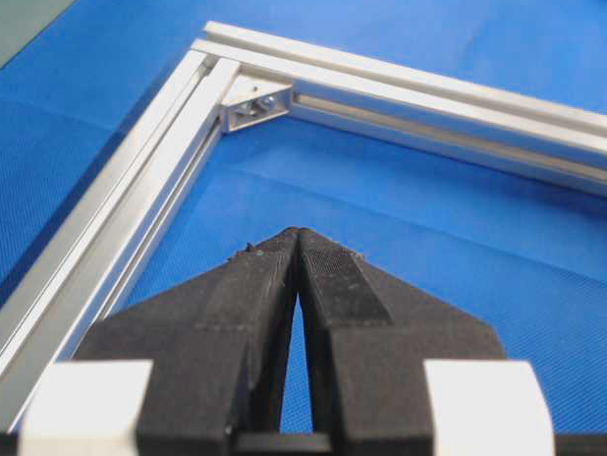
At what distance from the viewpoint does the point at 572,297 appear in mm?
274

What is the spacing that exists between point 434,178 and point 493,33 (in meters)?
0.147

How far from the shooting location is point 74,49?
36.6 cm

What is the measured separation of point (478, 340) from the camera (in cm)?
7.6

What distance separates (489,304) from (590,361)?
4.5cm

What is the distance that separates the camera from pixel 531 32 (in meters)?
0.410

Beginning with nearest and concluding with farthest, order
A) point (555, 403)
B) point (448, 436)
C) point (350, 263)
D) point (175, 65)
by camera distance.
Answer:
1. point (448, 436)
2. point (350, 263)
3. point (555, 403)
4. point (175, 65)

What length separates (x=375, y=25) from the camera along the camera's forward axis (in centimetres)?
40.4

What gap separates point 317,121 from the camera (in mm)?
333

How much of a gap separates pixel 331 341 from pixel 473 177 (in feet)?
0.846

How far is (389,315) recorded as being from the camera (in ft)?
0.274

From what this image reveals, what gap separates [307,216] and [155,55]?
0.152 meters

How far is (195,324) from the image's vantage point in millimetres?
81

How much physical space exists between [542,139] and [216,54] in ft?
0.554

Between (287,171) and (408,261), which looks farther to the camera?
(287,171)

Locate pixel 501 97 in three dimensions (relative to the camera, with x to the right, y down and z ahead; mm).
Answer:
(97, -64, 306)

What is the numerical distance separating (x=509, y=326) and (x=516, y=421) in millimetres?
209

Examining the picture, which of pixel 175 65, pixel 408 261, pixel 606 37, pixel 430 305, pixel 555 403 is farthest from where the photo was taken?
pixel 606 37

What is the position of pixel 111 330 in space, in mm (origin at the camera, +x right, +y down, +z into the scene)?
(-24, 13, 78)

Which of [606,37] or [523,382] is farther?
[606,37]

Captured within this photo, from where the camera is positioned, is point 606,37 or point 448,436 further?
point 606,37

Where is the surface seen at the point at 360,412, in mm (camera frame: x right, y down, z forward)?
(6, 19, 66)

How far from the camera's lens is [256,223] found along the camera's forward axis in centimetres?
28.8
